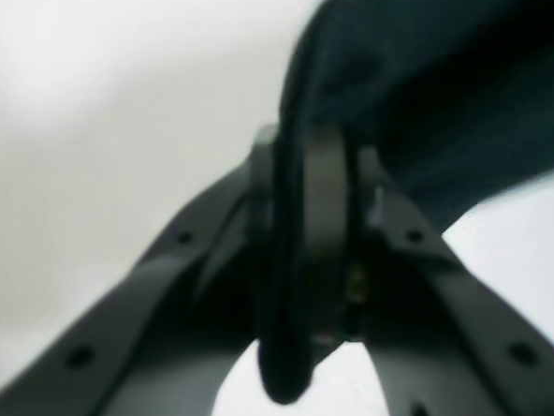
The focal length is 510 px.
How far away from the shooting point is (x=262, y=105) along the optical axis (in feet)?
0.70

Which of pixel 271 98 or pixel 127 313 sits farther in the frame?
pixel 271 98

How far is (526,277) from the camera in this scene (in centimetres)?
18.9

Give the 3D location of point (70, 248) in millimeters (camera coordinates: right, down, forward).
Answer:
(-87, 17, 223)

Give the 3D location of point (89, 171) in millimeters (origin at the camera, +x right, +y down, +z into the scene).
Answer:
(-80, -16, 225)

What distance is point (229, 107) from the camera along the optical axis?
0.22 meters

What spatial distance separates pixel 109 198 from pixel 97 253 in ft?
0.08

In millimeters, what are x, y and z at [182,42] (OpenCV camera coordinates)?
(-41, -73, 223)

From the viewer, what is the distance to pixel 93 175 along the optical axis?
224 millimetres

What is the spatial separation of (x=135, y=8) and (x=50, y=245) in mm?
110

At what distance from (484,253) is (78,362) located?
0.17m

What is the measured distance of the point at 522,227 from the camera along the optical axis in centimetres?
19.2

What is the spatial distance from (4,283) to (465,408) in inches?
8.40

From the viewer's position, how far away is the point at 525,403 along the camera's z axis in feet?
0.18

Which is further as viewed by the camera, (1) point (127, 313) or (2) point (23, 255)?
(2) point (23, 255)

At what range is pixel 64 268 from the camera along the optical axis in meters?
0.22

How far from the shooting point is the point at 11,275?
0.23m

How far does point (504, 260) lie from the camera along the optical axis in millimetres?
191

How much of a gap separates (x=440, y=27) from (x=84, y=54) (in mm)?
157

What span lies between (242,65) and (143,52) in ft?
0.15
